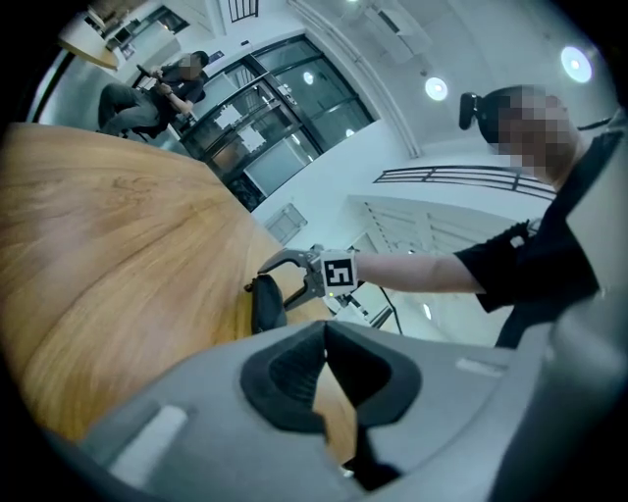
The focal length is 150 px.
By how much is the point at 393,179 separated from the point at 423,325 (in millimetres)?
4794

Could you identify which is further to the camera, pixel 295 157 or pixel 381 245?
pixel 381 245

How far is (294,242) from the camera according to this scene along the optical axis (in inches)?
134.11

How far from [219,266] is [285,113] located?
3.953 meters

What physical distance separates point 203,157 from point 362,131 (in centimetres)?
379.5

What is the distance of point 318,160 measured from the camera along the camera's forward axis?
3020 millimetres

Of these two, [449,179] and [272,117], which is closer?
[449,179]

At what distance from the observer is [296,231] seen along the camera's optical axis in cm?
325.7

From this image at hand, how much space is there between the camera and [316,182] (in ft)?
10.335

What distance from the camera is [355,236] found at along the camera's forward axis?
3.866 meters

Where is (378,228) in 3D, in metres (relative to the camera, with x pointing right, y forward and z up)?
(1.638, 3.961, 0.566)

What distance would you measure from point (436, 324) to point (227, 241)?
5866 millimetres

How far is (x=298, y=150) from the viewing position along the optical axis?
10.112 ft

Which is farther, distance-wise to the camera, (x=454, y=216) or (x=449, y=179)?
(x=449, y=179)

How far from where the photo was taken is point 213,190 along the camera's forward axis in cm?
51.4

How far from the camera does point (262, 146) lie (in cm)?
280.0

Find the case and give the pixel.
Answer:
[265,303]

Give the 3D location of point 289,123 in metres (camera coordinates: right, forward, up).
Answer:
(-0.683, 2.743, 2.894)
